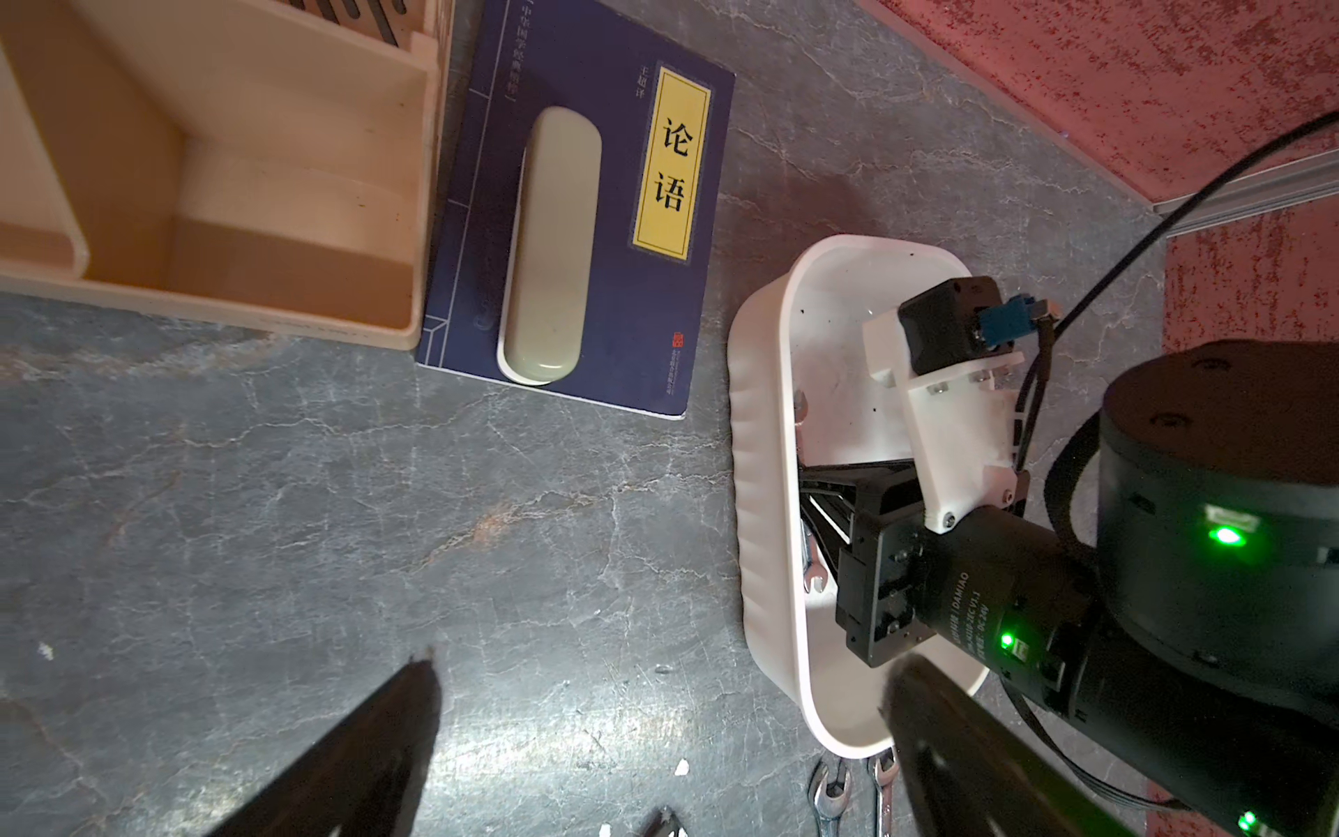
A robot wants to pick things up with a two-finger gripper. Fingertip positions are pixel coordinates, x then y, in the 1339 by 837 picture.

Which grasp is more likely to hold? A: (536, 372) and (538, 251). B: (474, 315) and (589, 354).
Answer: B

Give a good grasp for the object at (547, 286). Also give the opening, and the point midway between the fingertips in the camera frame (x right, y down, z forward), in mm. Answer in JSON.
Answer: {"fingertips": [[476, 309], [592, 314]], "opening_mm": 51, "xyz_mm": [-57, -44, 212]}

